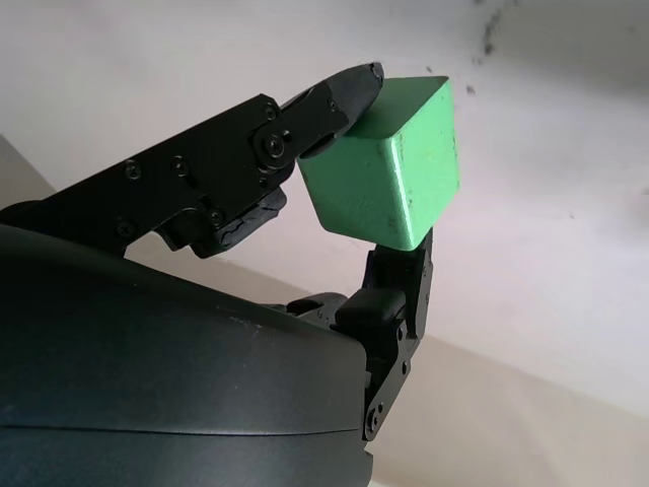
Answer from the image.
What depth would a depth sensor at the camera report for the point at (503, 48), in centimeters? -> Depth: 21.6 centimetres.
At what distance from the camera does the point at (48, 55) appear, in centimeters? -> About 34.5 centimetres.
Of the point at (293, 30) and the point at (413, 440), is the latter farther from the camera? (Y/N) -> Y
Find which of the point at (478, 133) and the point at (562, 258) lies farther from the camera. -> Probably the point at (562, 258).
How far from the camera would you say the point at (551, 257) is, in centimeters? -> Close to 35.1 centimetres.
